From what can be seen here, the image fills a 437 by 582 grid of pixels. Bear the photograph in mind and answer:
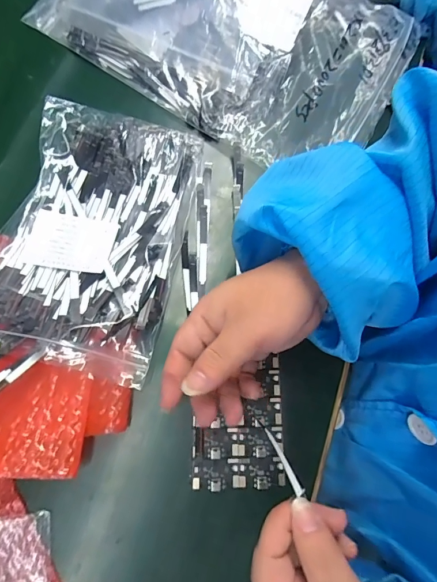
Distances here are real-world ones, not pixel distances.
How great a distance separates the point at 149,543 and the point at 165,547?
0.040ft

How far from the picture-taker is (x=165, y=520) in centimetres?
28.1

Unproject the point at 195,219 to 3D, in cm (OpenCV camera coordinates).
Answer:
(-2.1, -6.6, 33.6)

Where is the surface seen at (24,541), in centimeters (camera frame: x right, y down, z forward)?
(-13.6, 17.6, 26.6)

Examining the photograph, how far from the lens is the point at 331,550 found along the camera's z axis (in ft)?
0.623

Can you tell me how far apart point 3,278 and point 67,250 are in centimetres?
5.3

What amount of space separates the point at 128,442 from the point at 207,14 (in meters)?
0.391

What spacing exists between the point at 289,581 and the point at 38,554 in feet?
0.604

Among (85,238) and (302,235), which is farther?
(85,238)

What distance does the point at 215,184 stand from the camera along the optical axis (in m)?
0.348

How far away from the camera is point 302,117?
1.132 feet

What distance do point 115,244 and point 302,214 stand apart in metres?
0.179

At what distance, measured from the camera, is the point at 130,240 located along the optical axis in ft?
1.047

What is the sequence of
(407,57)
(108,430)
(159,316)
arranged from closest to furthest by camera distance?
(108,430) → (159,316) → (407,57)

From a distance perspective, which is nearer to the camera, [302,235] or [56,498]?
[302,235]

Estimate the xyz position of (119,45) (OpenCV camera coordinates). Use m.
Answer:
(-0.099, -0.246, 0.360)

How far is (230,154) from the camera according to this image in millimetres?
364

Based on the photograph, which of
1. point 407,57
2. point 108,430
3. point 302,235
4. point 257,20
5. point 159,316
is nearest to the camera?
point 302,235

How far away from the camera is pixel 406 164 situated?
21.2cm

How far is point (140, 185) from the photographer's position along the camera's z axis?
330mm

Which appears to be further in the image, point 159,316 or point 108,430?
point 159,316

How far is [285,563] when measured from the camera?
0.191m

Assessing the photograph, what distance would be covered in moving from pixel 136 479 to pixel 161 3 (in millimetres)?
426
